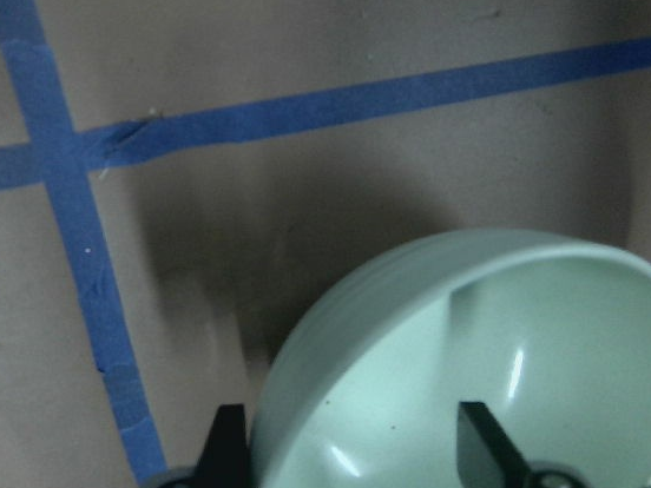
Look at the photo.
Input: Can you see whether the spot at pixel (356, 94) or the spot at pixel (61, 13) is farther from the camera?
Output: the spot at pixel (356, 94)
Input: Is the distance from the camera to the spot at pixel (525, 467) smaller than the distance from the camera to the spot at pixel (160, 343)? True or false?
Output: true
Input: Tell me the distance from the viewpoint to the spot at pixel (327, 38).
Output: 14.2 centimeters
